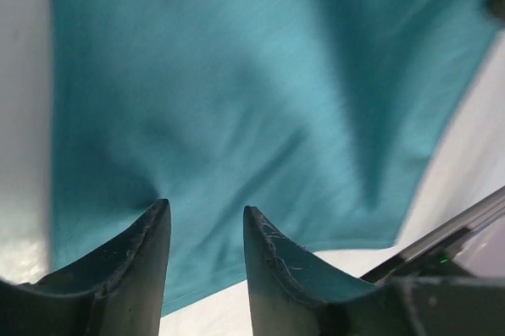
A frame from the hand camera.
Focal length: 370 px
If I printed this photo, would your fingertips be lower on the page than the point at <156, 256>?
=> No
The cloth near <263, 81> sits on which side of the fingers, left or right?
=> Right
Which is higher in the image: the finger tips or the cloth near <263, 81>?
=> The cloth near <263, 81>
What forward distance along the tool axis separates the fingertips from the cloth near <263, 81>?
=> 0.043 metres
